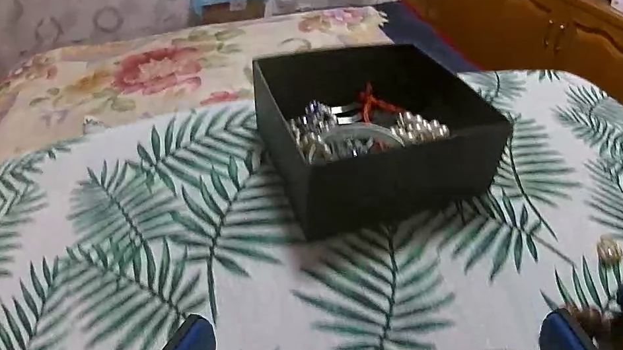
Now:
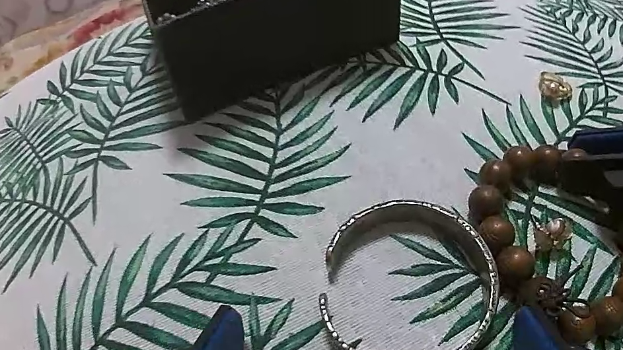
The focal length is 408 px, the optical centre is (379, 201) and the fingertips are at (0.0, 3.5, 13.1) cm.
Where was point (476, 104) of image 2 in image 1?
[551, 264]
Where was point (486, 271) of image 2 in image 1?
out of view
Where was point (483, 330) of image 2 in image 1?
out of view
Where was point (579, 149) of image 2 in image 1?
out of view
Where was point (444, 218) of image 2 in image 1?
out of view
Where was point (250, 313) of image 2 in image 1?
out of view
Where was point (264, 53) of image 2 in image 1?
[389, 197]
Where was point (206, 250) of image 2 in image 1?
out of view
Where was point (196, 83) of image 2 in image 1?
[328, 214]
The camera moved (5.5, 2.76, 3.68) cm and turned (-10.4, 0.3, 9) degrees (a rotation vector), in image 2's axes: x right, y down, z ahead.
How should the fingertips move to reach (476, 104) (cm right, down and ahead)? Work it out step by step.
In image 1: (551, 264)
Lens distortion: too large to triangulate
Depth by eye: about 19.2 cm
Right of the camera: about 4.8 cm
Down from the camera: about -4.8 cm
From the fingertips = (right, down, depth) - fingertips = (4.8, -4.8, 19.2) - (0.0, 3.5, 13.1) = (4.8, -8.3, 6.1) cm
Between the fingers? no
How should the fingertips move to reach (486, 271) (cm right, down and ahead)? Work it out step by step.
In image 1: out of view, so can't triangulate
Depth by eye: about 13.0 cm
Right of the camera = (x - centre x) * depth / focal length = (486 - 379) * 13.0 / 408 = 3.4 cm
Down from the camera = (y - centre y) * depth / focal length = (271 - 201) * 13.0 / 408 = 2.2 cm
From the fingertips = (right, down, depth) - fingertips = (3.4, 2.2, 13.0) - (0.0, 3.5, 13.1) = (3.4, -1.3, -0.1) cm
Between the fingers? maybe
